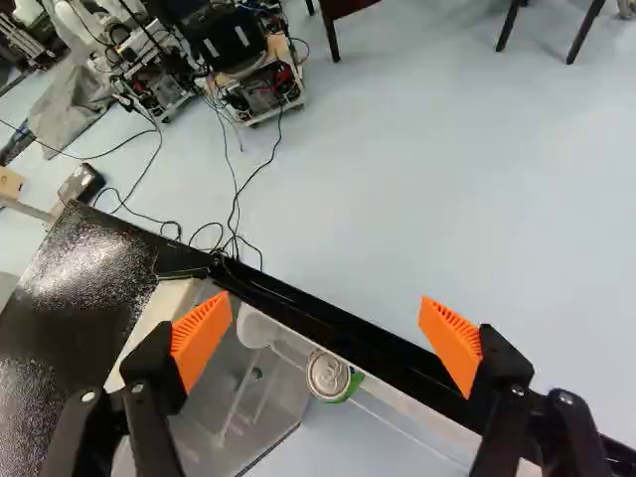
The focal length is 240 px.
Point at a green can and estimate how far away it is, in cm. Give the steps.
Position in the image: (329, 375)
Endpoints: (306, 366), (352, 392)
Apparent size = sqrt((352 - 306)^2 + (392 - 366)^2) = 53 px
True size ≈ 5.9 cm
Depth = focal length * true size / apparent size = 240 * 5.9 / 53 = 26.7 cm
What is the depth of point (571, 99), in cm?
107.3
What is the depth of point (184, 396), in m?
0.12
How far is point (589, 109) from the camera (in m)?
1.03
